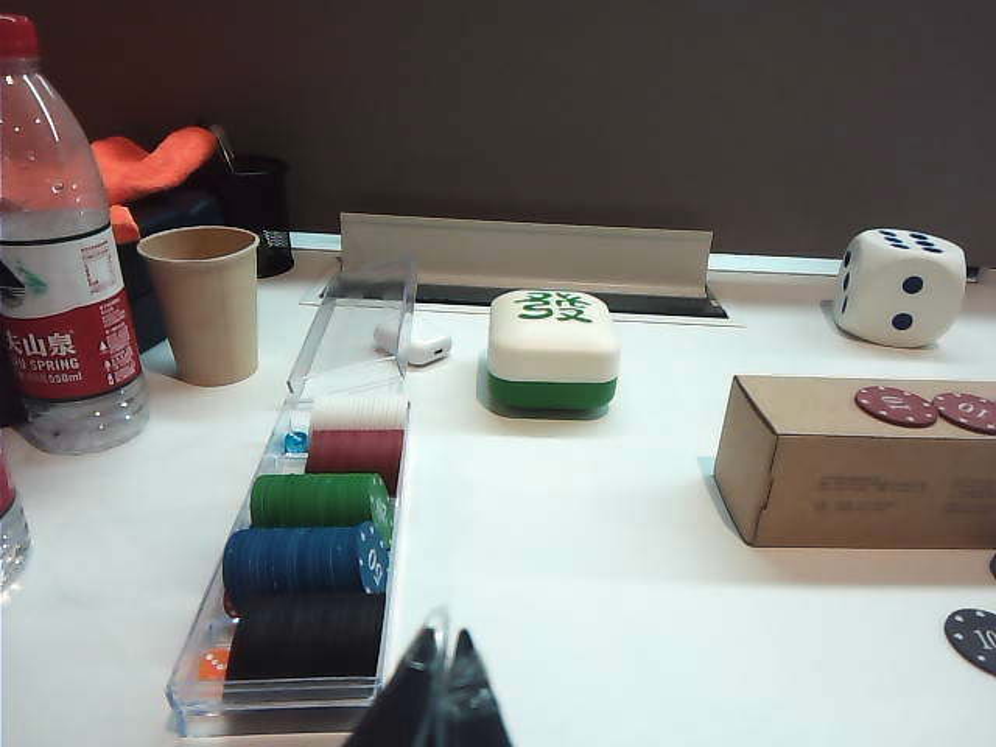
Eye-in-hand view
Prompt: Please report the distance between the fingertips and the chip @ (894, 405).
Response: about 13.2 inches

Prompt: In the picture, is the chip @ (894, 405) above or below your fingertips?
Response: above

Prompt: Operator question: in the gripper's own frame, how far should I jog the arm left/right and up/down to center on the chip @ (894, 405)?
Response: right 7.9 inches, down 4.3 inches

